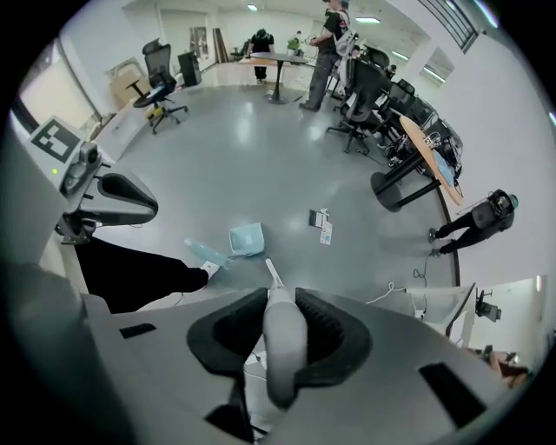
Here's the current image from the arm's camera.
### Tell which is farther away: the trash at pixel (326, 226) or pixel (323, 113).
pixel (323, 113)

### Tell which is farther away: pixel (223, 200) or pixel (370, 187).
pixel (370, 187)

### Tell which is farther away: pixel (192, 207) or pixel (220, 149).
pixel (220, 149)

### Tell which is farther away: pixel (297, 169) or pixel (343, 283).
pixel (297, 169)

### Can you estimate how far the trash at pixel (326, 226) is from pixel (223, 200)?
36.9 in

### Please determine how far apart pixel (323, 113) and pixel (192, 207) are.
94.1 in

